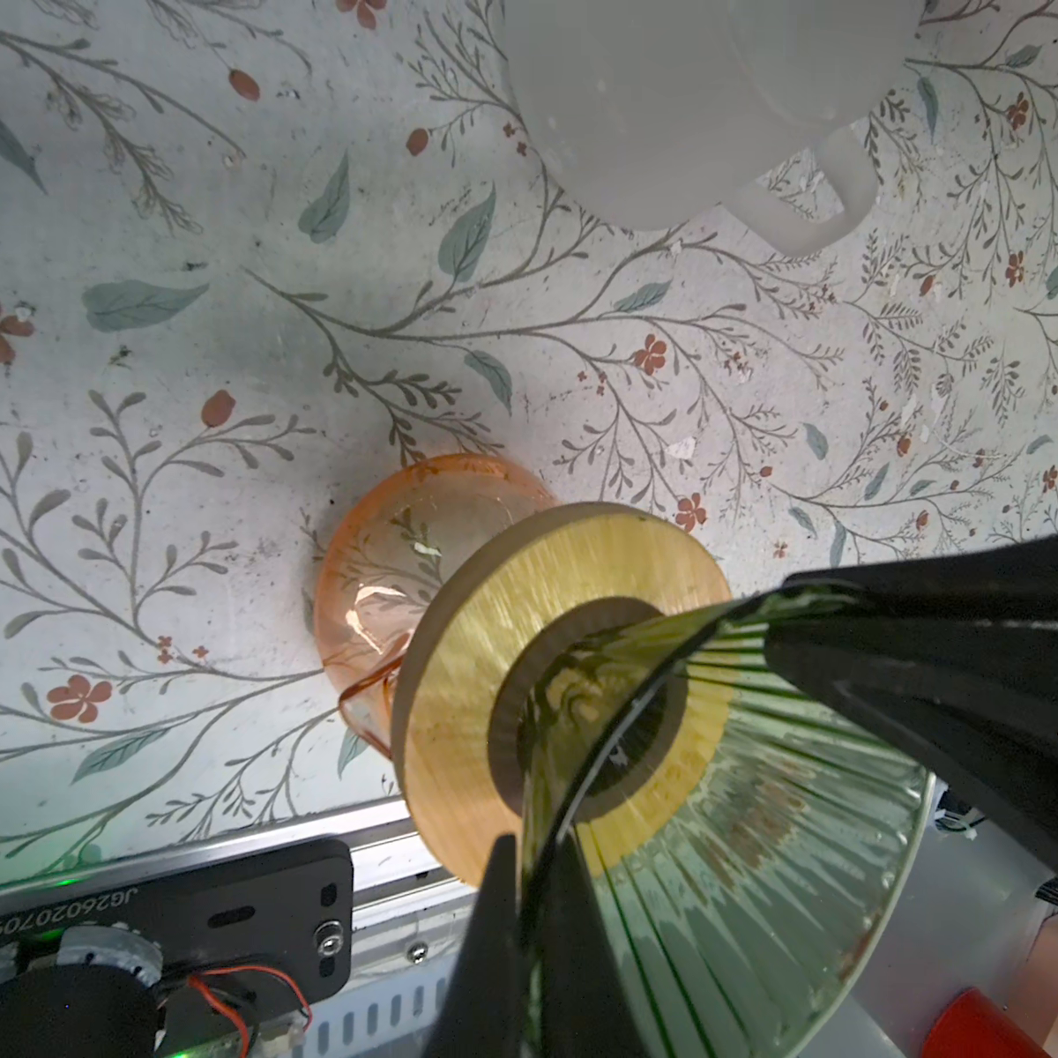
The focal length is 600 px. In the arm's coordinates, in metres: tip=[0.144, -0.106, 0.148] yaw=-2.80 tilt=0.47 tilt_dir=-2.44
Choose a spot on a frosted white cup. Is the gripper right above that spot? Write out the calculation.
Frosted white cup: pixel (673, 97)
Spot straight below the gripper: (439, 721)
Offset right in the image ~ 0.078 m
Offset up in the image ~ 0.130 m
Image right, in the arm's axes = (cos(yaw), sin(yaw)) = (cos(-2.80), sin(-2.80)) = (-0.942, -0.335)
Image up, in the arm's axes = (-sin(yaw), cos(yaw)) = (0.335, -0.942)
Move = offset right * image right + offset up * image up = 0.078 * (-0.942, -0.335) + 0.130 * (0.335, -0.942) = (-0.030, -0.149) m
Goal = tip + move = (0.144, -0.106) + (-0.030, -0.149) = (0.114, -0.255) m
Distance to move = sqrt((-0.030)**2 + (-0.149)**2) = 0.152 m
Lined up (within 0.02 m)? 0.152 >= 0.02, so no
